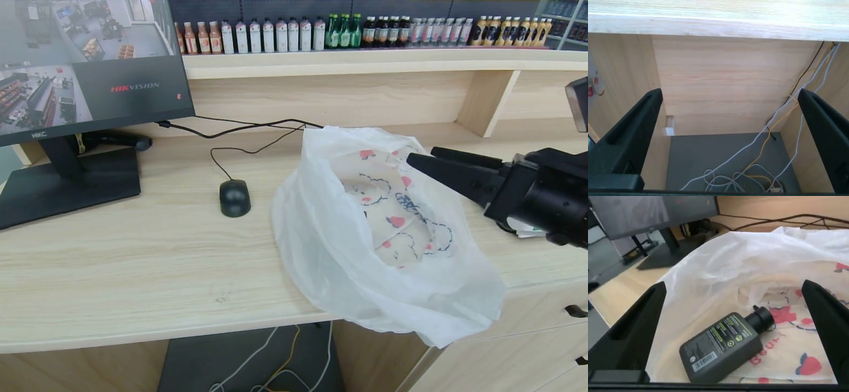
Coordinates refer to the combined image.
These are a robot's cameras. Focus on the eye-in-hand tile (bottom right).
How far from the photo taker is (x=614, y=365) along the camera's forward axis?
0.212ft

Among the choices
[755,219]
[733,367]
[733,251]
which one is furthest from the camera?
[755,219]

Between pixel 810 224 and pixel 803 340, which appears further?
pixel 810 224

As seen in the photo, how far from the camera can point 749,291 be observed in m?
0.313

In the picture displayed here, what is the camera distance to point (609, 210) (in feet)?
1.936

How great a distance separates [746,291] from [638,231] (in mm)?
480

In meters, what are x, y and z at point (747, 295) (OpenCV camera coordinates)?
(0.052, 0.003, 0.313)

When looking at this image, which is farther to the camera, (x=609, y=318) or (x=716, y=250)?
(x=609, y=318)

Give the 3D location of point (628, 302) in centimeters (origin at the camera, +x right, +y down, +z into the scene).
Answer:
(-25.3, 2.4, 50.6)

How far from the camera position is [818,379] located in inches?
7.36

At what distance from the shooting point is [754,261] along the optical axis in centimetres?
27.2

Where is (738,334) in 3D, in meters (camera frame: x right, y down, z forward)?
(0.026, 0.052, 0.226)

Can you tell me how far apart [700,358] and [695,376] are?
0.021 meters

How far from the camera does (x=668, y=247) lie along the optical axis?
0.675 m

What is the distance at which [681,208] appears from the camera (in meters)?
0.481

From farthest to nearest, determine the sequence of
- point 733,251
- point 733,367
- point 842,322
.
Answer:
point 733,251 > point 733,367 > point 842,322

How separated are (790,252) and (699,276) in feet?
0.446

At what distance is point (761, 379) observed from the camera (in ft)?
0.680

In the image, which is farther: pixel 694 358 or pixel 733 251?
pixel 733 251

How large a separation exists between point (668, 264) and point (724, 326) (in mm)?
389

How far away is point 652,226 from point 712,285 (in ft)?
1.355

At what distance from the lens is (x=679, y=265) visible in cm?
21.8

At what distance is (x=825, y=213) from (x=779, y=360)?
1.178 ft
